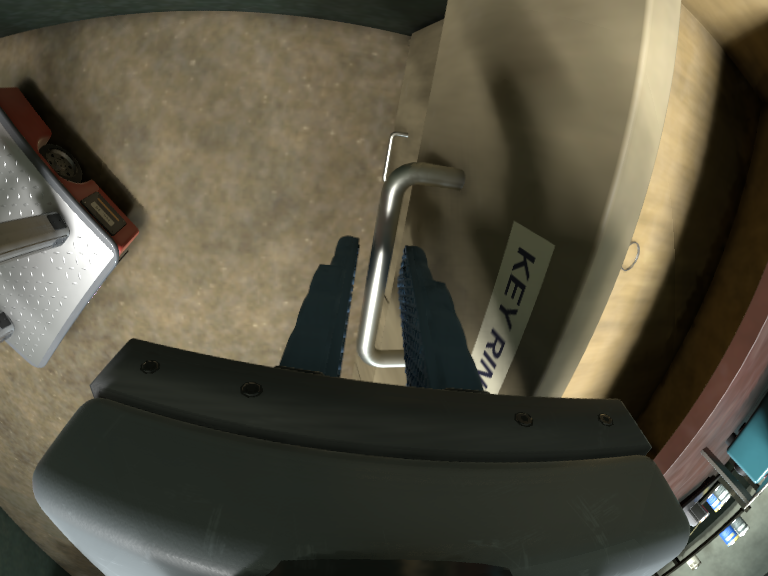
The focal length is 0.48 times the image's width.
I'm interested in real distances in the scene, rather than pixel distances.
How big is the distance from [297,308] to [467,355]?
39.72 inches

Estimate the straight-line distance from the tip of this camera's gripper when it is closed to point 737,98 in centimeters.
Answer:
47.0

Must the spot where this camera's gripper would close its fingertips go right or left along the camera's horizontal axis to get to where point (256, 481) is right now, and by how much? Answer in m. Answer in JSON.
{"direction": "left", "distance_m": 0.017}

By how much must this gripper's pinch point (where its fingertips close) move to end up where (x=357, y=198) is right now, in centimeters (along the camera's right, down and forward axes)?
(-6.8, -22.5, 76.8)

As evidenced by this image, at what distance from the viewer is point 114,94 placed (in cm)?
66.2

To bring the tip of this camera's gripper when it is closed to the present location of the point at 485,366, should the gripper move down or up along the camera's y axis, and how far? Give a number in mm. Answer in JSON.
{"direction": "down", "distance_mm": 49}

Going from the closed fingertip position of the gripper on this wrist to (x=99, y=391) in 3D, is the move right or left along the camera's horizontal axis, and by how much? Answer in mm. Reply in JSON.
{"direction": "left", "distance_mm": 56}

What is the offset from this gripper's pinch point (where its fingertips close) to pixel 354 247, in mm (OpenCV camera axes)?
(-12, -5, -22)

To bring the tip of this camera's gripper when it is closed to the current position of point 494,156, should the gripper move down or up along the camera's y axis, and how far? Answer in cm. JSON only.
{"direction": "up", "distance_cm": 4.2}

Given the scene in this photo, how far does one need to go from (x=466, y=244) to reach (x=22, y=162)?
0.940 meters

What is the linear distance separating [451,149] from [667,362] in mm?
498

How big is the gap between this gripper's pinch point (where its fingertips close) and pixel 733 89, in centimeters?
45.8

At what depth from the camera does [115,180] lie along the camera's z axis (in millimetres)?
762

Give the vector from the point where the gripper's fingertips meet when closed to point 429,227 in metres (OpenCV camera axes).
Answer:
(0.029, -0.020, 0.006)

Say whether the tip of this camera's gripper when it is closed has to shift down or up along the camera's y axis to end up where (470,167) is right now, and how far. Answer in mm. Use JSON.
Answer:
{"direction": "up", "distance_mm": 43}

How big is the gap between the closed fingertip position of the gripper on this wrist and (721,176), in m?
0.428

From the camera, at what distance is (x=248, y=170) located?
862mm

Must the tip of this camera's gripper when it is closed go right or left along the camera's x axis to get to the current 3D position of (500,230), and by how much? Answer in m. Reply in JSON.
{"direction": "right", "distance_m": 0.051}

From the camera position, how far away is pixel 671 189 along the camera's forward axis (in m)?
0.279

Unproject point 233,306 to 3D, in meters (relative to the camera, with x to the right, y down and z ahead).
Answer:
(-0.439, 0.054, 1.022)
